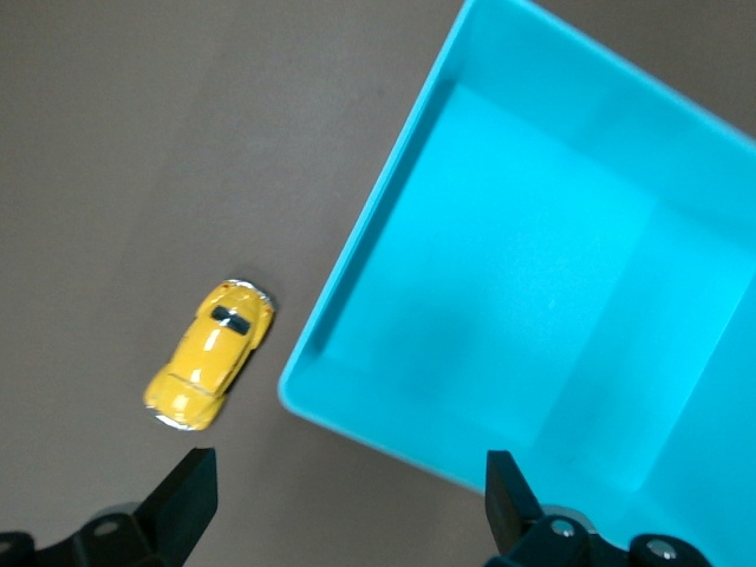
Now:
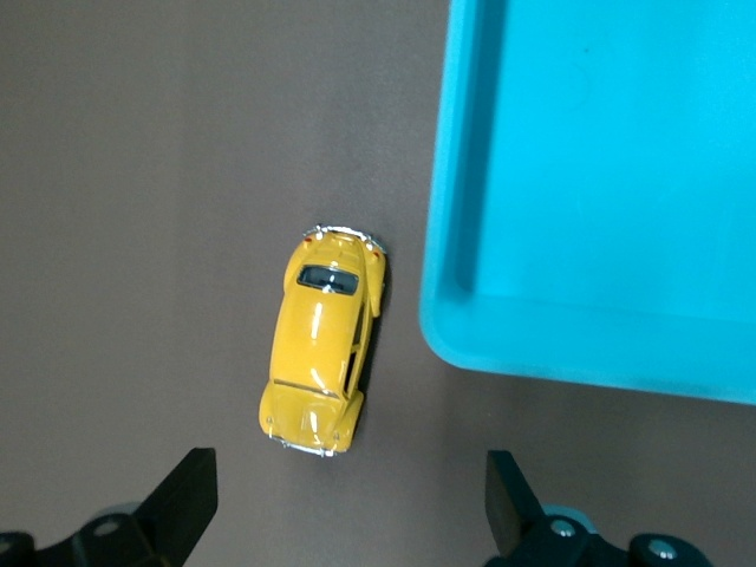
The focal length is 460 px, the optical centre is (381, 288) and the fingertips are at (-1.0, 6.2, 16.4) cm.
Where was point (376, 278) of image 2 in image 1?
[263, 326]
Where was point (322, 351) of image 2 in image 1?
[210, 363]
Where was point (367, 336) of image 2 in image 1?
[244, 360]
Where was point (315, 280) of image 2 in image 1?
[221, 316]
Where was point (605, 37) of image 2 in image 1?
[450, 232]
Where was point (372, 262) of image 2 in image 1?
[264, 316]
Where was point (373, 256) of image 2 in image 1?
[266, 312]
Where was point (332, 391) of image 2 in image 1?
[207, 390]
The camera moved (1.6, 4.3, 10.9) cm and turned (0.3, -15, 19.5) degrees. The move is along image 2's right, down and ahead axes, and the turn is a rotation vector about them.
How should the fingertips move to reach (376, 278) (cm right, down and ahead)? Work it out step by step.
Same point in image 1: (263, 326)
Lens distortion: small
Corrected for the turn = (263, 326) rotated by (-0.3, 15, -19.5) degrees = (403, 344)
Disparity in y = 344 - 278 = 66 px
Pixels from centre = 344 - 288 = 56 px
Depth = (focal length * move down - pixels from centre * move ahead) / disparity = (460 * 4.3 - 56 * 10.9) / 66 = (1978 - 610.4) / 66 = 1367.6 / 66 = 20.7 cm
Right of the camera = (x - centre x) * depth / focal length = (376 - 381) * 20.7 / 460 = -0.2 cm
Down from the camera = (y - centre y) * depth / focal length = (278 - 288) * 20.7 / 460 = -0.5 cm
From the fingertips = (right, down, depth) - fingertips = (-0.2, -0.5, 20.7) - (-1.0, 6.2, 16.4) = (0.8, -6.7, 4.3) cm
Between the fingers? no
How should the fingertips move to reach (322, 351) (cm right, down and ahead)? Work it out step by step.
Same point in image 1: (210, 363)
Lens distortion: small
Corrected for the turn = (210, 363) rotated by (-0.3, 15, -19.5) degrees = (368, 392)
Disparity in x = 368 - 322 = 46 px
Pixels from centre = 368 - 381 = -13 px
Depth = (focal length * move right - pixels from centre * move ahead) / disparity = (460 * 1.6 - (-13) * 10.9) / 46 = (736 - (-141.7)) / 46 = 877.7 / 46 = 19.1 cm
Right of the camera = (x - centre x) * depth / focal length = (322 - 381) * 19.1 / 460 = -2.4 cm
Down from the camera = (y - centre y) * depth / focal length = (351 - 288) * 19.1 / 460 = 2.6 cm
From the fingertips = (right, down, depth) - fingertips = (-2.4, 2.6, 19.1) - (-1.0, 6.2, 16.4) = (-1.4, -3.6, 2.7) cm
Between the fingers? no
